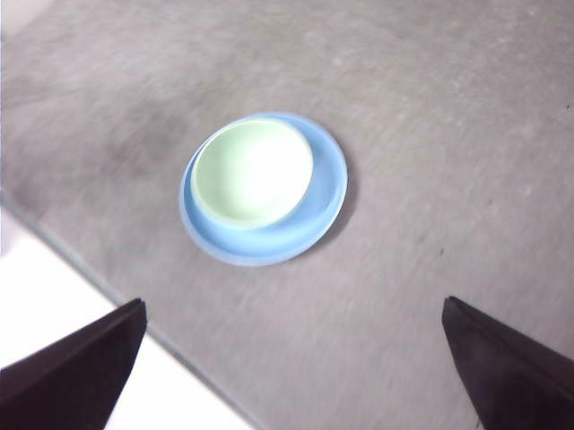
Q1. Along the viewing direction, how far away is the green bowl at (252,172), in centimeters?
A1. 49.3 centimeters

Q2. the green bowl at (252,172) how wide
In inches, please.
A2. 5.3 inches

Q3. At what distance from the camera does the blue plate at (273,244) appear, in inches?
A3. 18.1 inches

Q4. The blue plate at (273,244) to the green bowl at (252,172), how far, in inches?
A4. 3.8 inches

